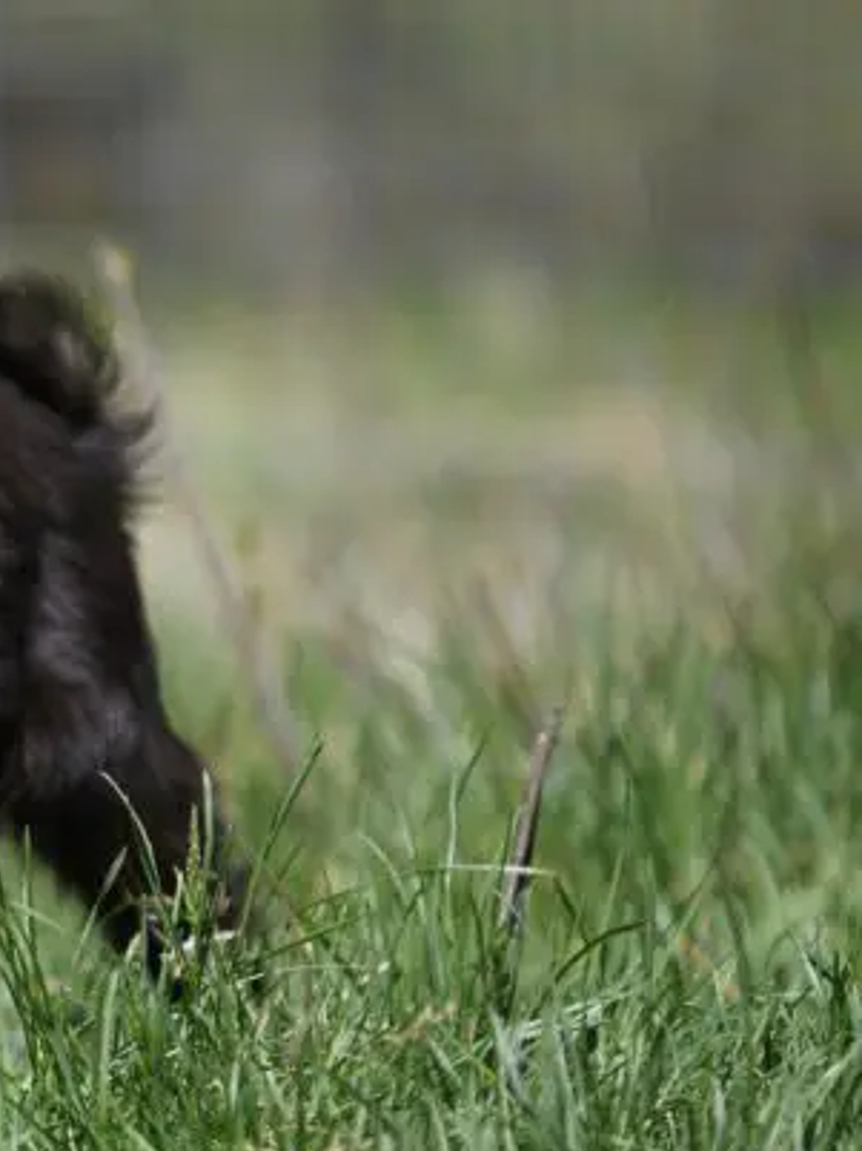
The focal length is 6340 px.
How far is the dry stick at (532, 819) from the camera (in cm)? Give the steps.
Edge pixels: (548, 717), (507, 932)
Physical size ≈ 25.8 cm
Size in the image = sqrt((548 - 507)^2 + (932 - 717)^2) = 219 px
Depth = focal length * physical size / size in the image = 6340 * 25.8 / 219 = 746.9 cm
